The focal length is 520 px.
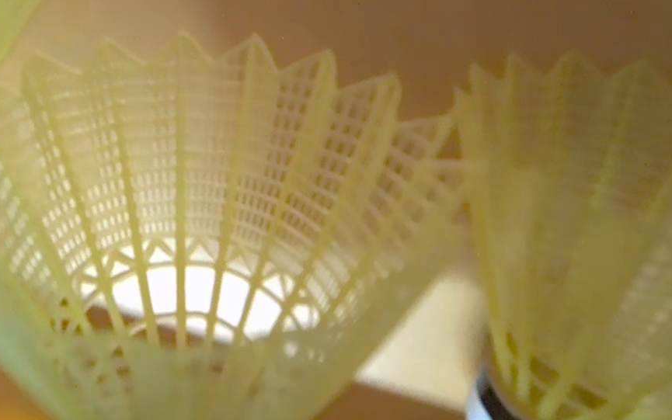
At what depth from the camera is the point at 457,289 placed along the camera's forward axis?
135 millimetres

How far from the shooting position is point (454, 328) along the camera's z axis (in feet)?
0.454

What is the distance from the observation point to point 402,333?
139 mm

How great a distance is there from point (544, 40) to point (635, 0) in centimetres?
1.6

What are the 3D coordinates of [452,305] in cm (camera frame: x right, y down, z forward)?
(2.4, 2.0, 13.6)

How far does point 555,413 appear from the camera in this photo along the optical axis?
0.116 meters

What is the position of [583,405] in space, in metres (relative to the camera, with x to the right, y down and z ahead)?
(0.041, 0.032, 0.115)

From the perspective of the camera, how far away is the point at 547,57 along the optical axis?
0.119 m

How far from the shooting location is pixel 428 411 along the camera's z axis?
0.146 metres

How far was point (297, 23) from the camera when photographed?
0.114 meters

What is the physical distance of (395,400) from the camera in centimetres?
14.5

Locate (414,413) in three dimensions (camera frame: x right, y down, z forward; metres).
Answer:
(0.016, 0.046, 0.146)

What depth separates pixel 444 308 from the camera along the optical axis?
5.37 inches
